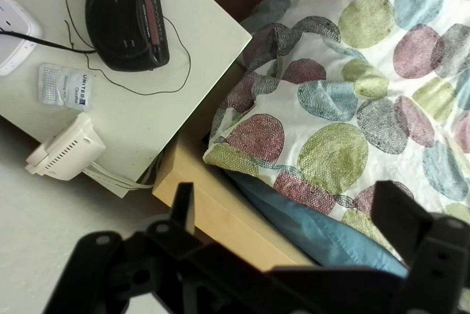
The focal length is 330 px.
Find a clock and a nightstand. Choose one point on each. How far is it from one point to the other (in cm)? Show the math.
Clock: at (125, 30), depth ≈ 47.2 cm
Nightstand: at (134, 123), depth ≈ 54.9 cm
Gap across the image ≈ 12.6 cm
Depth gap = 54.9 - 47.2 = 7.7 cm
Straight-line distance = sqrt(gap across the image^2 + depth gap^2) = sqrt(12.6^2 + 7.7^2) = 14.8 cm
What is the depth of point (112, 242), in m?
0.106
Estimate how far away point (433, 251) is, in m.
0.094
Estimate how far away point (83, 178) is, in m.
0.626
